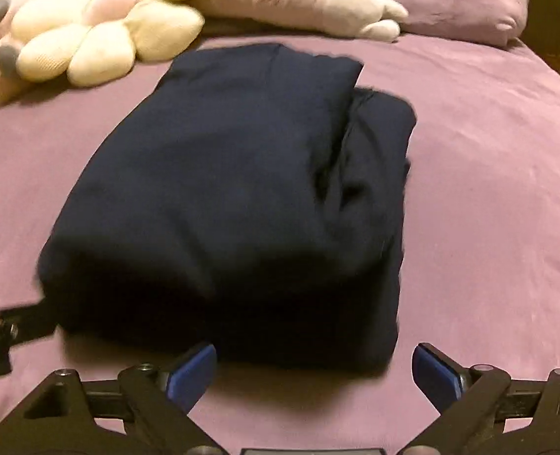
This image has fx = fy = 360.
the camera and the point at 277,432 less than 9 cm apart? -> Nope
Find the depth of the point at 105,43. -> 64.6 cm
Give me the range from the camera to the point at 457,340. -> 22.8 cm
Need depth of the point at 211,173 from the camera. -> 19.1 cm
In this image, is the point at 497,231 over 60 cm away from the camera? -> Nope
